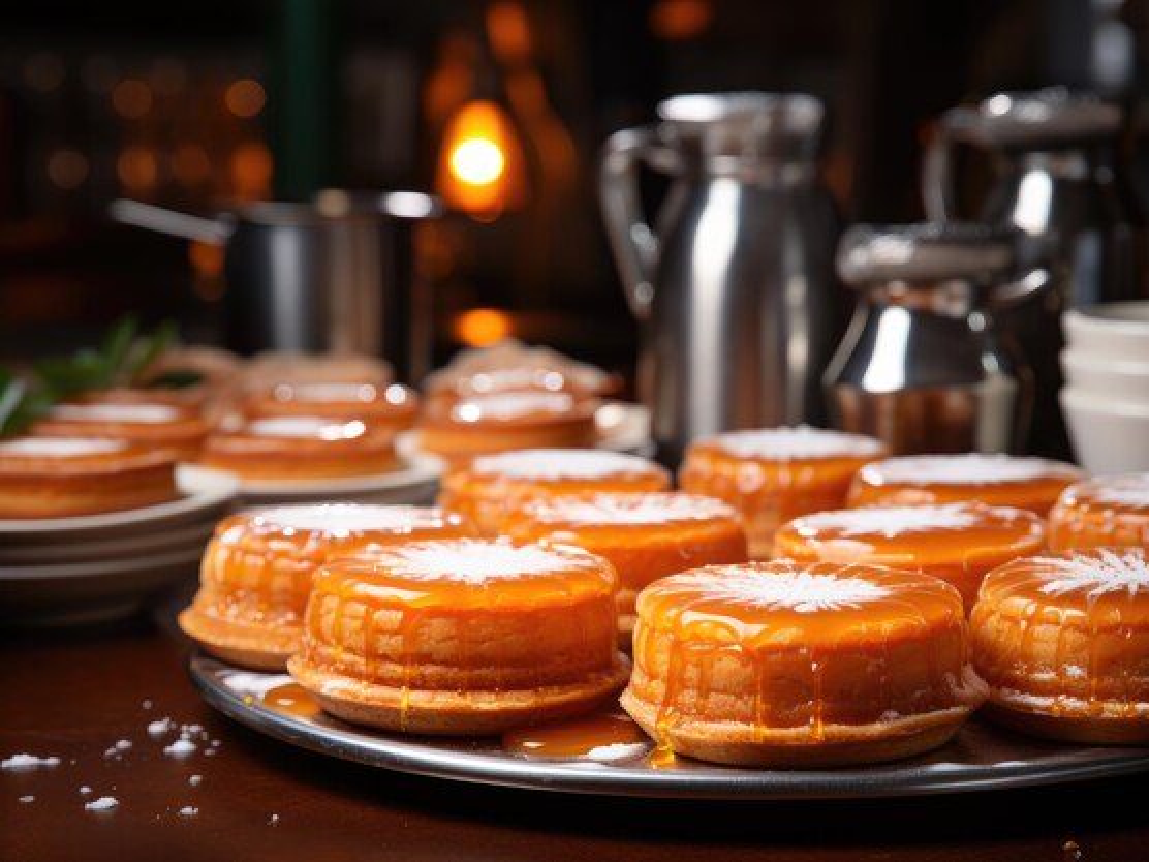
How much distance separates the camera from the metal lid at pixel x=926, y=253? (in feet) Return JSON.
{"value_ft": 5.0}
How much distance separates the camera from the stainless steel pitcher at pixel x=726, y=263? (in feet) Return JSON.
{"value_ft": 5.5}
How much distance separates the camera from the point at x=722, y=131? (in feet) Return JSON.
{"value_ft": 5.5}
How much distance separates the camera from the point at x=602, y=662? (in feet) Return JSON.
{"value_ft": 4.0}
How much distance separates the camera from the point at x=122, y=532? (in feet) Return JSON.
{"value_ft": 4.6}
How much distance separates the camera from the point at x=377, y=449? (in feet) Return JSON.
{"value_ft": 5.2}
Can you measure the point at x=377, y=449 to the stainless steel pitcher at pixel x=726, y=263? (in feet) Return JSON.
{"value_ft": 0.8}
